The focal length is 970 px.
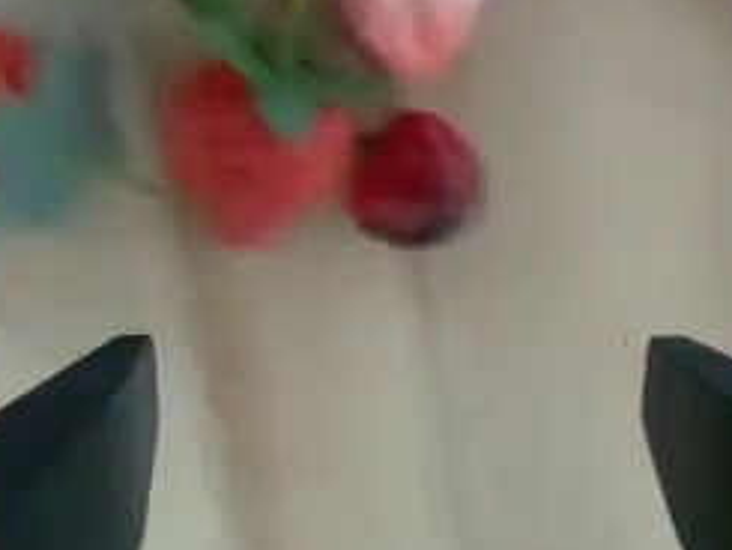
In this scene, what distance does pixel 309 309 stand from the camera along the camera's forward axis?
0.189 m

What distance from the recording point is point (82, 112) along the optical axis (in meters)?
0.174

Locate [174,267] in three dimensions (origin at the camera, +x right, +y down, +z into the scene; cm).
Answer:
(-3.6, -0.2, 18.4)

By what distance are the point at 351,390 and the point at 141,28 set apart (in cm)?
8.0

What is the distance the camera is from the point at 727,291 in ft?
0.671

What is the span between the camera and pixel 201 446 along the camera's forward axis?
0.191 m

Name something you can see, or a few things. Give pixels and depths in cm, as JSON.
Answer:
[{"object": "loose strawberries", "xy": [231, 153], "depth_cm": 15.6}, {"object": "dark cherry", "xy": [413, 177], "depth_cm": 17.1}]

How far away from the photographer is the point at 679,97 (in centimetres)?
19.5

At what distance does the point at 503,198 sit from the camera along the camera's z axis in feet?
0.631

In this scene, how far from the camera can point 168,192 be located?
0.592 ft

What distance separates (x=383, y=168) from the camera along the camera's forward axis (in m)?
0.171

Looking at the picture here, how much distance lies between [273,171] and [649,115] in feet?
0.268

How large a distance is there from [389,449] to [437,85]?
0.073m

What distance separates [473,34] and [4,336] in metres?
0.105

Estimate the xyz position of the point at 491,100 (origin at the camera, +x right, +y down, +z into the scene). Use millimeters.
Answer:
(24, -34, 188)
